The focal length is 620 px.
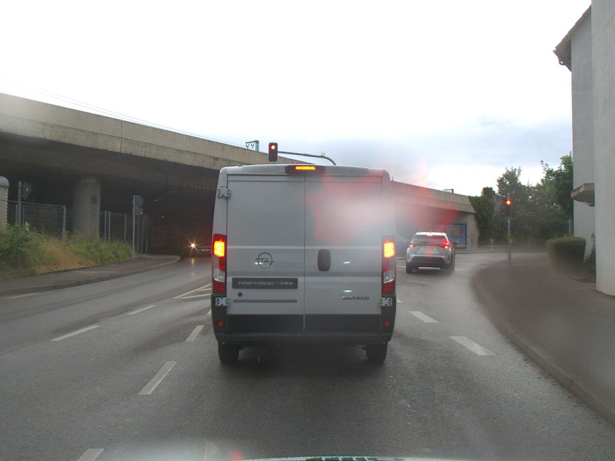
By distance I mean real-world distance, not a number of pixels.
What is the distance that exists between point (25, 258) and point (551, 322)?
16949mm

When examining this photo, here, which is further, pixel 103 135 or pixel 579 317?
pixel 103 135

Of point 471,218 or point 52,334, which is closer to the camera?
point 52,334

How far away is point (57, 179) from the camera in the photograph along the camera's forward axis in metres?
39.8

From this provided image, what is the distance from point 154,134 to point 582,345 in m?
32.1

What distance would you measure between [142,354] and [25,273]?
45.8ft

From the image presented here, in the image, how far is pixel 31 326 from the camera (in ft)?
34.5

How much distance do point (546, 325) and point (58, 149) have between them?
30.4 metres

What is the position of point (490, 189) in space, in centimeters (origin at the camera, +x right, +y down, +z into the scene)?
(2206, -472, 7421)

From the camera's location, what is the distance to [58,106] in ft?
105

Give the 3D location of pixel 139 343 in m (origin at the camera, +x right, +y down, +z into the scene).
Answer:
(-2.34, 1.51, 8.74)

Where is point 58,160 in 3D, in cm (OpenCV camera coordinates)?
(-1381, -369, 3473)

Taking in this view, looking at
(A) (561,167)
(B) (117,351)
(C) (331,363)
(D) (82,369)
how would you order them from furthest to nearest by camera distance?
(A) (561,167)
(B) (117,351)
(D) (82,369)
(C) (331,363)

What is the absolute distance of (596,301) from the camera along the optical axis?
41.0 ft

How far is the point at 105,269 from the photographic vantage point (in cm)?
2444

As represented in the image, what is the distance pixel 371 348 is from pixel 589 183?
12.3 m

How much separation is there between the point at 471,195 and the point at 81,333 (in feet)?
215

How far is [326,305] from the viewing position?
21.8 ft

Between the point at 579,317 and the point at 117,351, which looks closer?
the point at 117,351

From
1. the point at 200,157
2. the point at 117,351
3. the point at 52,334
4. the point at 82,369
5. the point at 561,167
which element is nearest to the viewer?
the point at 82,369

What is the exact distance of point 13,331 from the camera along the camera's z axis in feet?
32.8

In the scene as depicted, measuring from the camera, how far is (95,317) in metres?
11.6

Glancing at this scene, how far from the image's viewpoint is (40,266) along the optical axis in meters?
21.6
